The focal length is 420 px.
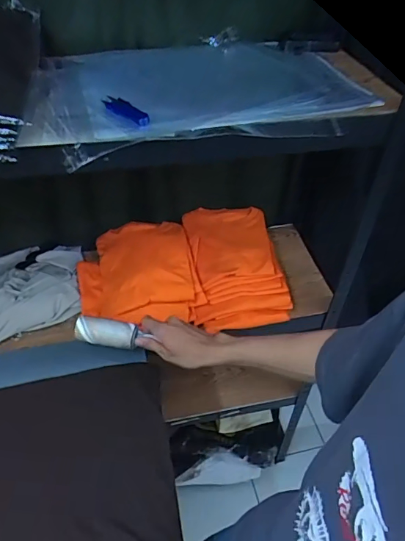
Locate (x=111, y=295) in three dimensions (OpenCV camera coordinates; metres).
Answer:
(-0.192, 0.053, 0.885)

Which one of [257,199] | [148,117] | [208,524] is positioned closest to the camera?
[148,117]

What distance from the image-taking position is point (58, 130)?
54.2cm

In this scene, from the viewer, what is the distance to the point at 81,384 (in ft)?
2.50

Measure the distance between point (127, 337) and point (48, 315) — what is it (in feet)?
0.83

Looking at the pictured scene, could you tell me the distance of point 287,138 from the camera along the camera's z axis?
22.18 inches

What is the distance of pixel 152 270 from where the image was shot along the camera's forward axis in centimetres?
91.5

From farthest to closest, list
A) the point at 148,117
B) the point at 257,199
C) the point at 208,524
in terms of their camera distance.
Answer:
the point at 208,524, the point at 257,199, the point at 148,117

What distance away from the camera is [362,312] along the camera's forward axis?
4.681 ft

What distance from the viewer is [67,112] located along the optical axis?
0.59 metres

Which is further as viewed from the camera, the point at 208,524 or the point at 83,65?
the point at 208,524

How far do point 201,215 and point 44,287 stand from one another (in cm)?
40.4

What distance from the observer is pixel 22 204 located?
0.93m

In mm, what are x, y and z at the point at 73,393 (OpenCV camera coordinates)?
(-228, 218, 748)

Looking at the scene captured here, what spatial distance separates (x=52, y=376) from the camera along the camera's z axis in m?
0.76

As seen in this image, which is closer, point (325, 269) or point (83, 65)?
point (83, 65)

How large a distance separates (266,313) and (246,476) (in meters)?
0.86

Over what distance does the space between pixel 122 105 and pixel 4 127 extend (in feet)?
0.57

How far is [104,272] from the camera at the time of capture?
38.07 inches

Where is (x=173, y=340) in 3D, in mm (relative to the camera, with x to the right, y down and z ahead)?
(-49, 119, 717)

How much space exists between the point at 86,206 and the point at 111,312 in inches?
10.44

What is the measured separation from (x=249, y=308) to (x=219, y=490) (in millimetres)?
907

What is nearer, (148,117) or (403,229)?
(148,117)
